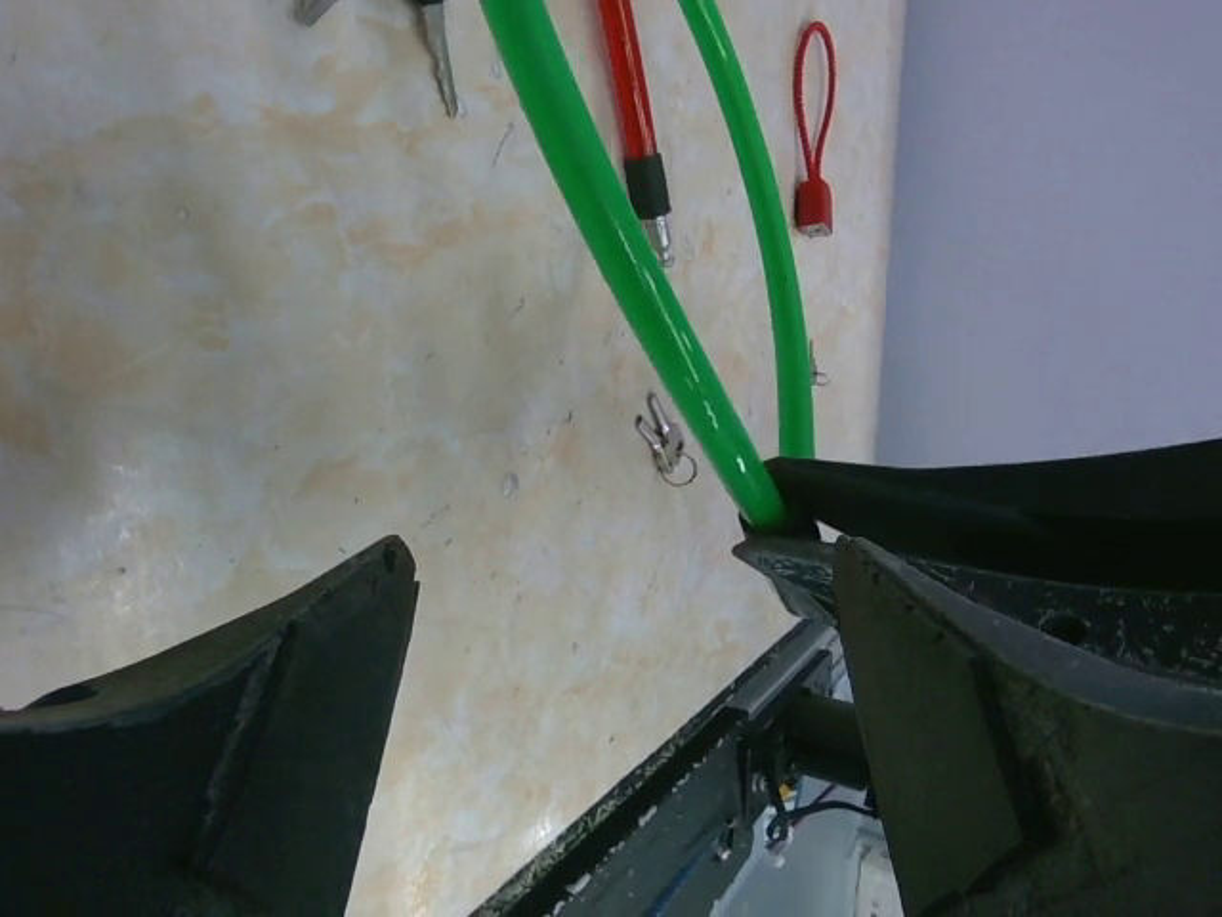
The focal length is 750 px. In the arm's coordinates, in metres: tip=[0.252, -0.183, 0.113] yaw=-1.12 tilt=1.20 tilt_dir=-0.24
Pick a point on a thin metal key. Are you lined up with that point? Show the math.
Thin metal key: at (443, 58)
Going straight down, the gripper lands at: (308, 515)
Gap right in the image ≈ 0.044 m
Gap up in the image ≈ 0.137 m
Image right, in the arm's axes = (cos(yaw), sin(yaw)) = (cos(-1.12), sin(-1.12)) = (0.436, -0.900)
Image up, in the arm's axes = (-sin(yaw), cos(yaw)) = (0.900, 0.436)
Move = gap right × image right + gap up × image up = 0.044 × (0.436, -0.900) + 0.137 × (0.900, 0.436) = (0.142, 0.020) m
Target = tip + move = (0.252, -0.183) + (0.142, 0.020) = (0.394, -0.163) m
Distance to move = √(0.142² + 0.020²) = 0.143 m
Lined up (within 0.02 m)? 0.143 ≥ 0.02, so no
